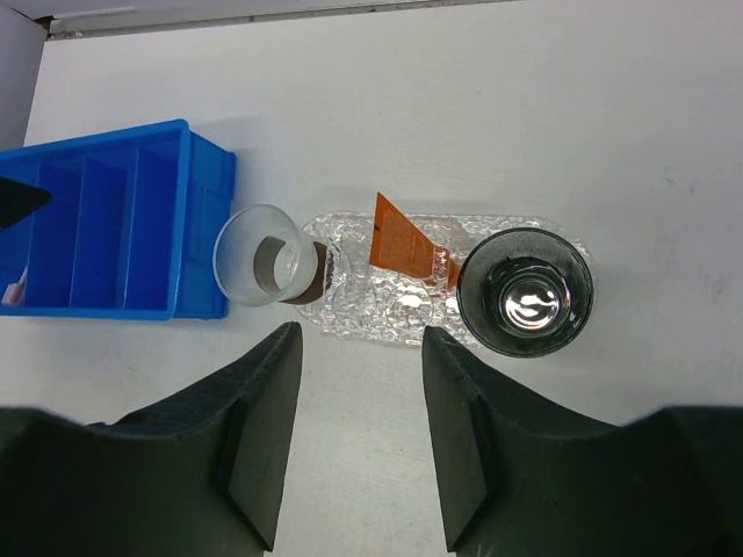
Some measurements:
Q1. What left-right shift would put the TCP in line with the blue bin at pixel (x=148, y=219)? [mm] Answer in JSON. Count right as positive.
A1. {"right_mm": -245}

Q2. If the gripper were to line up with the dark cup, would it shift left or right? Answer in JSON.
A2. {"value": "right"}

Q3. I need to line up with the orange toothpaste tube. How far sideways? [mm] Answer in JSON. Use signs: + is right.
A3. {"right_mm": 26}

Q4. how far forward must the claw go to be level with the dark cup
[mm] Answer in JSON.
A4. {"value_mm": 138}

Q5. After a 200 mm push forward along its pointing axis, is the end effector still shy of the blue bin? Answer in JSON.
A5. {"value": true}

